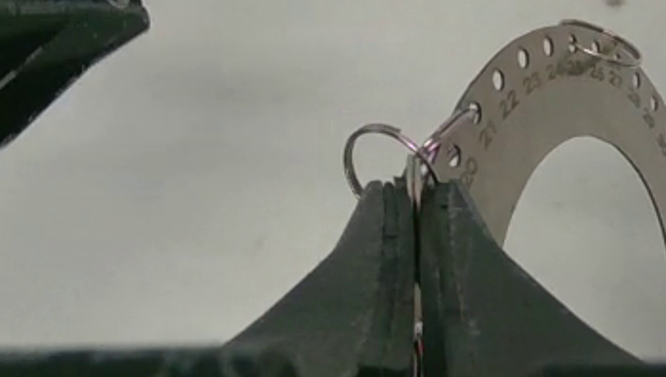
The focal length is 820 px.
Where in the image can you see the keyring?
(526,98)

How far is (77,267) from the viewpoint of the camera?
514mm

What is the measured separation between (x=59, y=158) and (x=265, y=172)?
0.156 meters

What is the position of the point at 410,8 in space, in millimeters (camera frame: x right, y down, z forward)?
(43, -100, 447)

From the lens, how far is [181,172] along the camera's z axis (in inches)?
19.49

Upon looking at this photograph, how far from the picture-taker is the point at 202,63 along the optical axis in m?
0.508

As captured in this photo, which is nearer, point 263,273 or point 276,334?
point 276,334

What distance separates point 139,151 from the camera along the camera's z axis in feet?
1.687

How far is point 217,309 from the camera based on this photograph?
459 millimetres

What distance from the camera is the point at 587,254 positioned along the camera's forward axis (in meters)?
0.371

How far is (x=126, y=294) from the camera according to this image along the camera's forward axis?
0.491 metres

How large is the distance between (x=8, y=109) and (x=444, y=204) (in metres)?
0.222

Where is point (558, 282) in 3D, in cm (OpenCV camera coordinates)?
(10.4, 4.3, 37.4)

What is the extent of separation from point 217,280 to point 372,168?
10.5 cm

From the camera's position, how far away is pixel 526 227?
0.387 metres

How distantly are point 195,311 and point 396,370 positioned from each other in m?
0.401

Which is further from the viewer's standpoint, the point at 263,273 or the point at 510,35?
the point at 263,273

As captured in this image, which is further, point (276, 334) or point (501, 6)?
point (501, 6)
